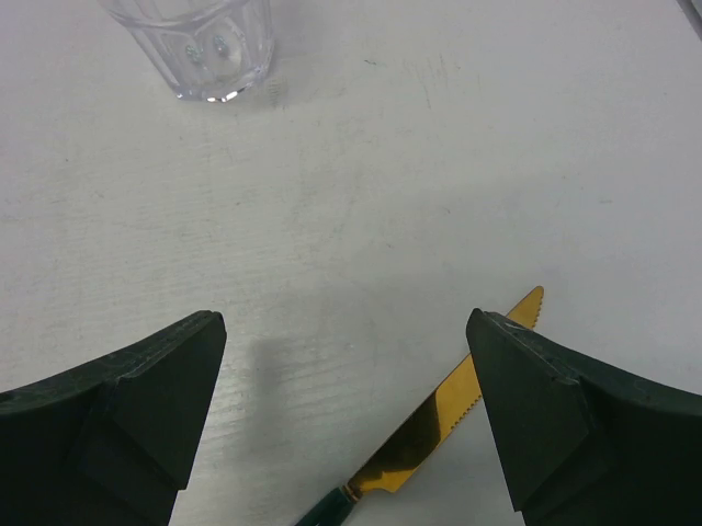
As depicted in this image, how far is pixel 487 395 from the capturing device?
135 millimetres

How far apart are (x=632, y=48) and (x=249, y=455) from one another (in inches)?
11.29

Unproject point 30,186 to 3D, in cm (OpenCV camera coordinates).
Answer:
(-16.1, -3.8, 21.6)

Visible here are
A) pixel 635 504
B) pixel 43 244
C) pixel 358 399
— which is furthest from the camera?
pixel 43 244

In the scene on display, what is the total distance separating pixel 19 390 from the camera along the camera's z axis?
8.1 cm

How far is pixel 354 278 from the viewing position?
19.3 centimetres

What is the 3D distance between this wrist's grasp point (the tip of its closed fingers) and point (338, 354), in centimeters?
3.8

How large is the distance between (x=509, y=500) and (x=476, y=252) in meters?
0.100

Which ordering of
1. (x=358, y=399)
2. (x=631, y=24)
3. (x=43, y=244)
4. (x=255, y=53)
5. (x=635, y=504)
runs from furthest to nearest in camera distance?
(x=631, y=24), (x=255, y=53), (x=43, y=244), (x=358, y=399), (x=635, y=504)

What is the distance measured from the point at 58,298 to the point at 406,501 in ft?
0.569

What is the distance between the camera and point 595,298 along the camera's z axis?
187mm

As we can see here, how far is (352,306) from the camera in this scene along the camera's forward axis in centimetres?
18.9

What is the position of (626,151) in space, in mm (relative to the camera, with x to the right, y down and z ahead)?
(139, -55, 214)

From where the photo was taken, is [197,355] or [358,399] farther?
[358,399]

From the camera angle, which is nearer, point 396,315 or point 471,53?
point 396,315

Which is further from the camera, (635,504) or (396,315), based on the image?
(396,315)

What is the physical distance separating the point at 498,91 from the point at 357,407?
0.581 feet

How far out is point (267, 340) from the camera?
0.606 feet

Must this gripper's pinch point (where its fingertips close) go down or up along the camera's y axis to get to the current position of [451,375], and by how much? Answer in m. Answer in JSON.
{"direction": "down", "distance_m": 0.028}

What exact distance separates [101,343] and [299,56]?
0.180 m

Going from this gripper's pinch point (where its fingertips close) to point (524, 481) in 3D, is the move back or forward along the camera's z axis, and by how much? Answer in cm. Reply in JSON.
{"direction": "back", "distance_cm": 4.2}

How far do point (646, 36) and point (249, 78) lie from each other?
0.224 meters

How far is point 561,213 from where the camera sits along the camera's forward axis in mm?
202

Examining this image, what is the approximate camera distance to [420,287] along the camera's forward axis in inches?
7.52

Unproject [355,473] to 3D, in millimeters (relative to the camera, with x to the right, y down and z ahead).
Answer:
(3, 82, 165)

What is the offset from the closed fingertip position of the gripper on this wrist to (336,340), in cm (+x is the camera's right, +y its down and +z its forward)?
(-0.2, 1.5, 3.5)

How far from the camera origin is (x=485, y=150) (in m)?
0.216
